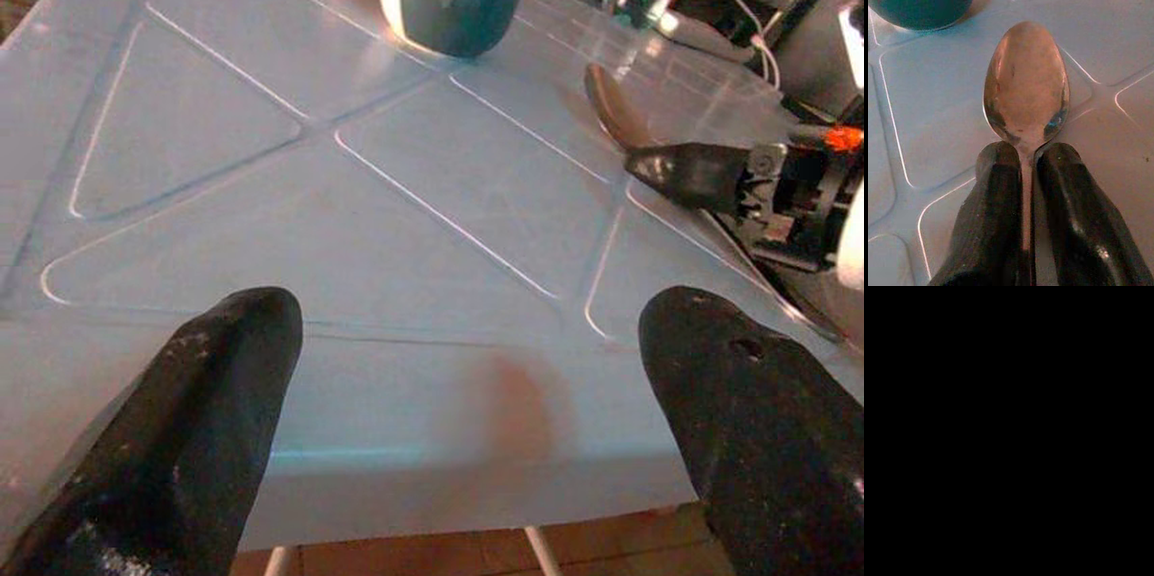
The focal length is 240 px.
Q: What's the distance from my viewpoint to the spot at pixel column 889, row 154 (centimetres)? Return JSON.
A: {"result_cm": 10.6}
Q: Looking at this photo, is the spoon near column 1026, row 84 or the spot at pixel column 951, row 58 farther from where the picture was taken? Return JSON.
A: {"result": "spot at pixel column 951, row 58"}
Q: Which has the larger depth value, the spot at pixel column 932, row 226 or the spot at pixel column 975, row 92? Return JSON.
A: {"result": "spot at pixel column 975, row 92"}
